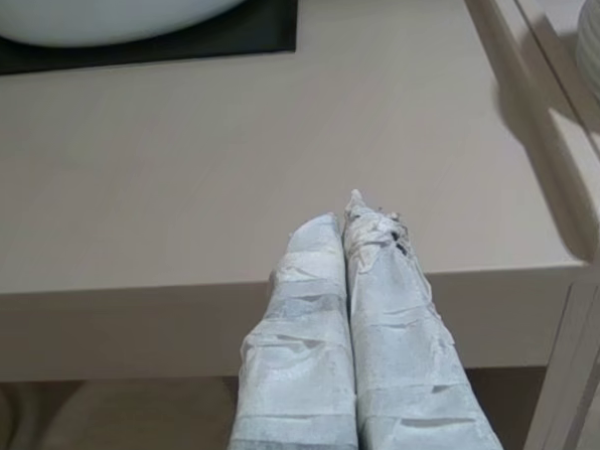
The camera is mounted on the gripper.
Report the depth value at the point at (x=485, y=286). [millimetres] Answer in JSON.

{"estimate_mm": 349}

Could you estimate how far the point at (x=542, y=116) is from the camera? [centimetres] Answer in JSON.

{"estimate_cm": 41.0}

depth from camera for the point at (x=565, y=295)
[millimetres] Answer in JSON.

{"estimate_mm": 354}

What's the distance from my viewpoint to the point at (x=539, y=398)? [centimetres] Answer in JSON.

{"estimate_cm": 43.1}

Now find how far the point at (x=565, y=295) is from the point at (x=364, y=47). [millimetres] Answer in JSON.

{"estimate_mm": 278}

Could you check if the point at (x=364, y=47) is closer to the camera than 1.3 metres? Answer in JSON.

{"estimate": true}

